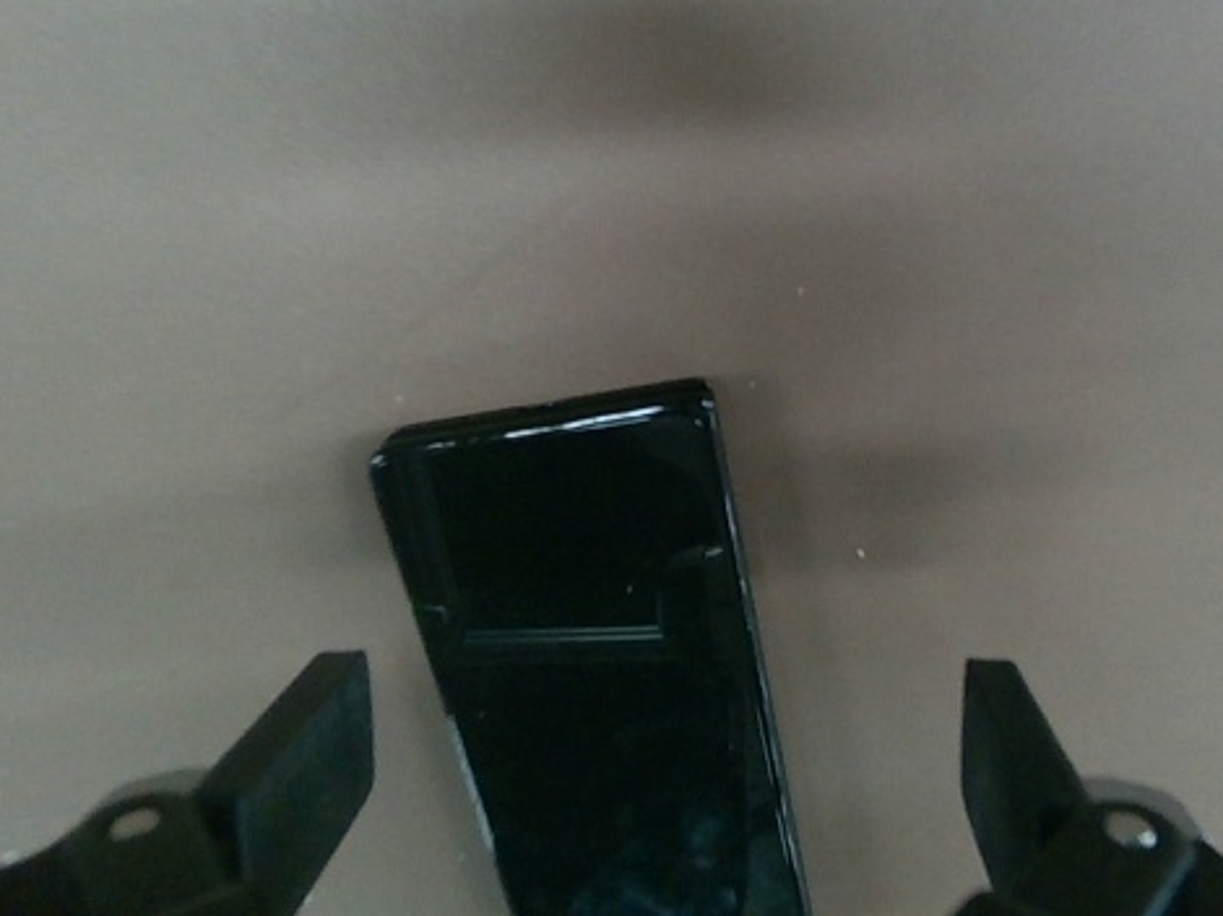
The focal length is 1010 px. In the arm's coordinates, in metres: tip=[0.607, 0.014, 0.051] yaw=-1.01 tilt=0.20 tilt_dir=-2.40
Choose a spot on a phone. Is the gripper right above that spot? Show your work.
Phone: at (591, 675)
Going straight down, the gripper lands at: (679, 539)
Error right in the picture: about -0.020 m
Error up in the picture: about -0.034 m
Picture right, in the arm's axes = (cos(yaw), sin(yaw)) = (cos(-1.01), sin(-1.01)) = (0.532, -0.847)
Picture up, in the arm's axes = (-sin(yaw), cos(yaw)) = (0.847, 0.532)
Move = error right * picture right + error up * picture up = -0.020 * (0.532, -0.847) + (-0.034) * (0.847, 0.532) = (-0.039, -0.001) m
Target = tip + move = (0.607, 0.014) + (-0.039, -0.001) = (0.568, 0.013) m
Length of the move = sqrt((-0.039)^2 + (-0.001)^2) = 0.039 m
Lined up (within 0.02 m)? 0.039 >= 0.02, so no
